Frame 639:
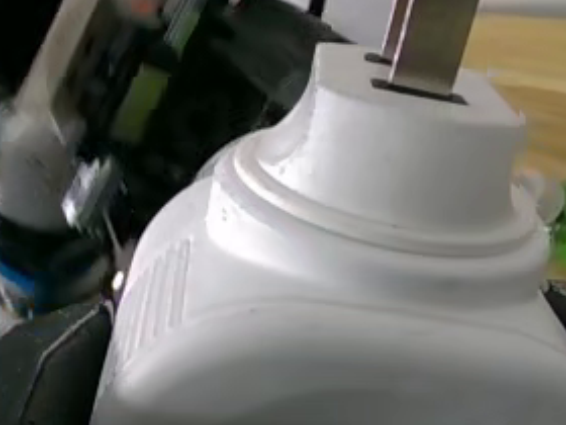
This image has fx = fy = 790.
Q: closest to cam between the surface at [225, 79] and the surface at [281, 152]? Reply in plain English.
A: That would be the surface at [281, 152].
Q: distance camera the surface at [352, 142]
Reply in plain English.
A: Looks like 7.6 cm.
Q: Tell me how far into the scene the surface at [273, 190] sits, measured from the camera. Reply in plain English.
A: Estimated at 8.0 cm.
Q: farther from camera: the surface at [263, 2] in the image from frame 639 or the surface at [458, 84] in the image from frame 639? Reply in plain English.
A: The surface at [263, 2] in the image from frame 639, by depth.
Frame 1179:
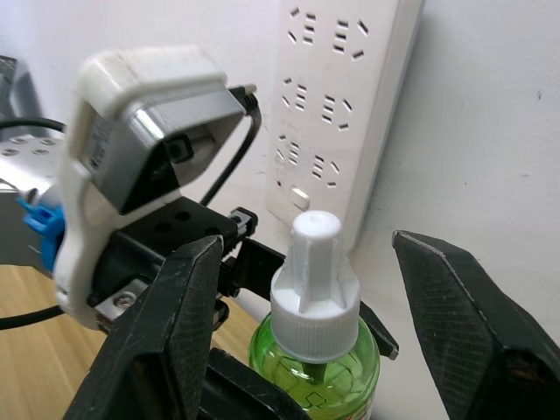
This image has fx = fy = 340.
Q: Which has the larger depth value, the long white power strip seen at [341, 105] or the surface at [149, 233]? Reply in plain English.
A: The long white power strip seen at [341, 105] is further away.
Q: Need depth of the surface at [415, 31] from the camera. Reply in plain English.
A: 18.5 cm or so.
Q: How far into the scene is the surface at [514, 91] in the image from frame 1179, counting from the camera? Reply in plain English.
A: 17.5 cm or so.
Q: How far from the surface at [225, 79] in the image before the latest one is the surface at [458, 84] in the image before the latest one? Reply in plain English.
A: Close to 12.2 cm.
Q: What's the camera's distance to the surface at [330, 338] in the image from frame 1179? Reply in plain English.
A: 9.9 cm or so.
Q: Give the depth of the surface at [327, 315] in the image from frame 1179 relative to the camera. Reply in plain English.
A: It's roughly 9.5 cm from the lens.
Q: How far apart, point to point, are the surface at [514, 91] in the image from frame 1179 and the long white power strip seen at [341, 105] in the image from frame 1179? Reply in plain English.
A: Best guess: 9.0 cm.
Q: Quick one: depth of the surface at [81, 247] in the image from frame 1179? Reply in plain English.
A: I'd say 12.3 cm.
